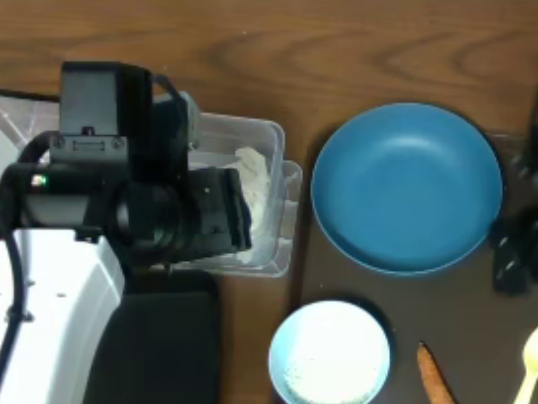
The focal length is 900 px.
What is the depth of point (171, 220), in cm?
65.3
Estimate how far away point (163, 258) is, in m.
0.71
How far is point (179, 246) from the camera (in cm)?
68.9
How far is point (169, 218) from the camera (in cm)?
65.0
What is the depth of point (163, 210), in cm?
64.1
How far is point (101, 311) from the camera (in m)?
0.52
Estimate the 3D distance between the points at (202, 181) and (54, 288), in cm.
22.8
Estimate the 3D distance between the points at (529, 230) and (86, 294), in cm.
36.9
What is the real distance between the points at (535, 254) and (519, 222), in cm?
3.4
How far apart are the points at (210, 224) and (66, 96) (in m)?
0.15
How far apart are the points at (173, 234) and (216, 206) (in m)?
0.05
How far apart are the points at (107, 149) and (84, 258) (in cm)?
11.1
